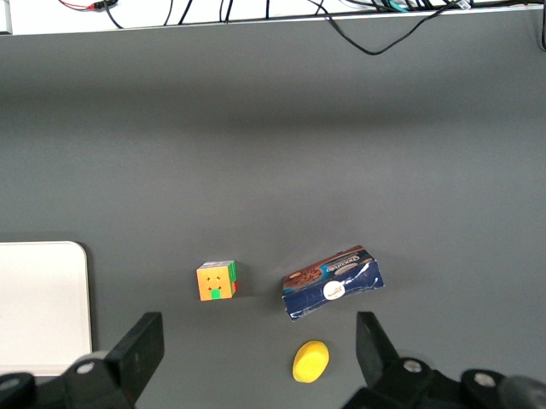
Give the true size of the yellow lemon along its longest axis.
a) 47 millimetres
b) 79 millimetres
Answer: b
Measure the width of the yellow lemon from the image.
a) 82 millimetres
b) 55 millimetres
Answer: b
